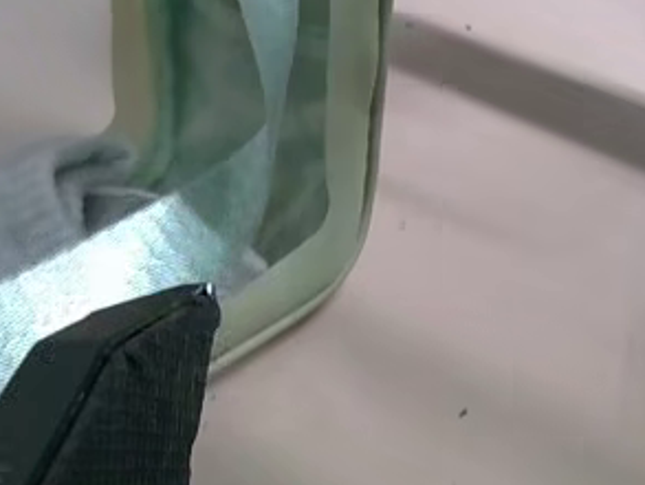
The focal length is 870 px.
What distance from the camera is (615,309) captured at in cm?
29.3

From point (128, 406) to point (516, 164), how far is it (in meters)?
0.305

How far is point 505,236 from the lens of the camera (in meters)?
0.321

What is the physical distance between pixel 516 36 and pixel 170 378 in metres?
0.417

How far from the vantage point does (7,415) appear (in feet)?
0.241

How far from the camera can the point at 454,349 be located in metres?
0.270

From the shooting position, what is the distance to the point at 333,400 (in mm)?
249

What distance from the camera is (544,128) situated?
1.286 feet

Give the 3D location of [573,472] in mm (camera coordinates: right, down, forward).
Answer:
(70, 64, 233)

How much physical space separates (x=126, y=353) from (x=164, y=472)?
13mm

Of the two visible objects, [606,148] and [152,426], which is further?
[606,148]

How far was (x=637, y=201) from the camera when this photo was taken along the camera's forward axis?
350 millimetres

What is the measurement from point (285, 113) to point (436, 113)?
169 mm

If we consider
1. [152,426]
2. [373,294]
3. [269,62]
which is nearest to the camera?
[152,426]

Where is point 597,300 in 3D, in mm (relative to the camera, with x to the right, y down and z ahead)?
(97, 20, 295)

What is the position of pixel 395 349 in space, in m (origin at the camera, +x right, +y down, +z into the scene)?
(0.023, 0.033, 0.268)

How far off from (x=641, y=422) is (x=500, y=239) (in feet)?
0.308

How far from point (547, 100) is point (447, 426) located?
0.221m

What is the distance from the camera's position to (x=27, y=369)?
0.263 feet

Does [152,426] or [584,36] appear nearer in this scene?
[152,426]

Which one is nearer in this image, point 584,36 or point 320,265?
point 320,265

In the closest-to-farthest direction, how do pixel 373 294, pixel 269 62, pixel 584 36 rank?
pixel 269 62 < pixel 373 294 < pixel 584 36

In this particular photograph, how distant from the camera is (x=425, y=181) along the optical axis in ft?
1.135
